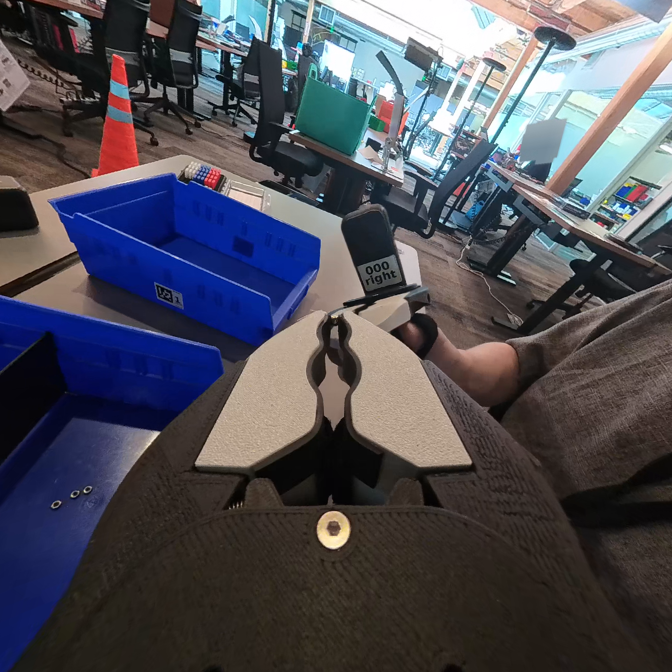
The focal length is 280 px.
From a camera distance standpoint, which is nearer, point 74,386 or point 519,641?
point 519,641

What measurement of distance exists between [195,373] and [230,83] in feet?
17.076

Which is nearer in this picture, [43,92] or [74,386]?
[74,386]

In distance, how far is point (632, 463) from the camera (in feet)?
0.787

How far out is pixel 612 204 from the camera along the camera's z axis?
4320mm

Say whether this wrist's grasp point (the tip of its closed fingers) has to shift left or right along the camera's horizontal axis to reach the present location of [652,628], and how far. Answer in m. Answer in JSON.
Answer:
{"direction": "right", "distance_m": 0.221}

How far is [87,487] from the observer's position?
23.6 centimetres

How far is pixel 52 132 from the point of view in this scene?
2152 mm

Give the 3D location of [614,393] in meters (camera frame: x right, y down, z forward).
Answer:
(0.274, 0.057, 0.277)

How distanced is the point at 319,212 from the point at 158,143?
9.093 ft

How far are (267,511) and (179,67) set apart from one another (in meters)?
4.239

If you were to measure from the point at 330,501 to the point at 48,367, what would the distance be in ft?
0.921

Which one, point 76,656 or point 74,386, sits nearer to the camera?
point 76,656

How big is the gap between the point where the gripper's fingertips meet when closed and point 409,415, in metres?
0.078

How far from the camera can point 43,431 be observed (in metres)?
0.253

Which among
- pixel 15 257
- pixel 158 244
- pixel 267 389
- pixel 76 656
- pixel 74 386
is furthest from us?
pixel 158 244

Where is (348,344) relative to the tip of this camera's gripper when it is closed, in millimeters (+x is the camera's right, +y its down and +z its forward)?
(5, 13, -40)

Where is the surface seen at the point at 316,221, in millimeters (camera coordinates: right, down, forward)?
(-56, -324, 799)

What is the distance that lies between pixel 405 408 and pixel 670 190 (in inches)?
215.67

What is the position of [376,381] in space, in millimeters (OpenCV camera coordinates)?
(13, 14, 87)

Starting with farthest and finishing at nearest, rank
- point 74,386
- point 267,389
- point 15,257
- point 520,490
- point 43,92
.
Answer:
point 43,92 → point 15,257 → point 74,386 → point 267,389 → point 520,490

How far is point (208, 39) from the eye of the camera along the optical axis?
3412 mm

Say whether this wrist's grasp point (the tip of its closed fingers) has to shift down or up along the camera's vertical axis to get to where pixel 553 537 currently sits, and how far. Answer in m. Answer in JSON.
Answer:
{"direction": "down", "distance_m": 0.047}

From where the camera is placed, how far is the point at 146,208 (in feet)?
1.484

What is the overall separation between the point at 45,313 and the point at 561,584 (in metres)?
0.334

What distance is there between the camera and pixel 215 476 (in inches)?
2.44

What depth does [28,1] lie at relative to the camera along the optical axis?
1676mm
